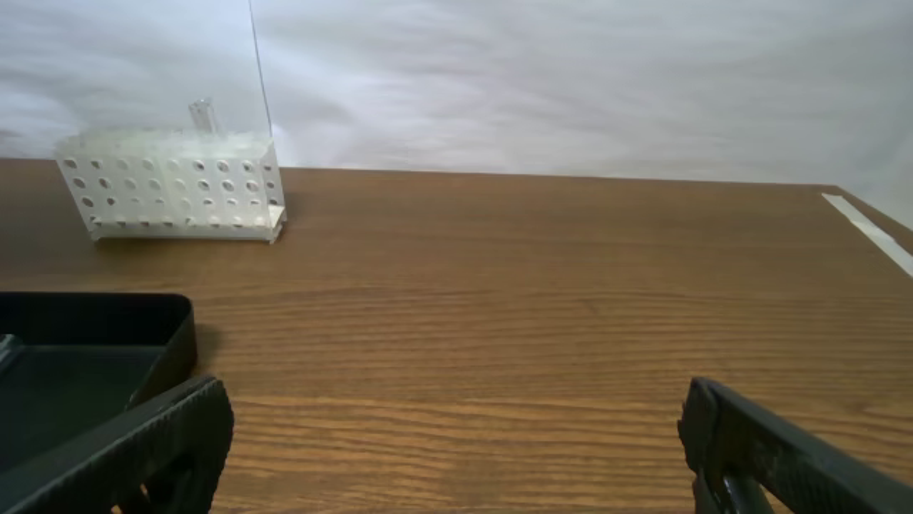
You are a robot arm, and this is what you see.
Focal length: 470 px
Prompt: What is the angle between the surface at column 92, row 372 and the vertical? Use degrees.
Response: 89

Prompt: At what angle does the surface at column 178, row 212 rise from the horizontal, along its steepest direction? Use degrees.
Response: 89

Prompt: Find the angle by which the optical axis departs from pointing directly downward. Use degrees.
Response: 57

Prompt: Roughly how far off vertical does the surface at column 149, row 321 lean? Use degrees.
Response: 8

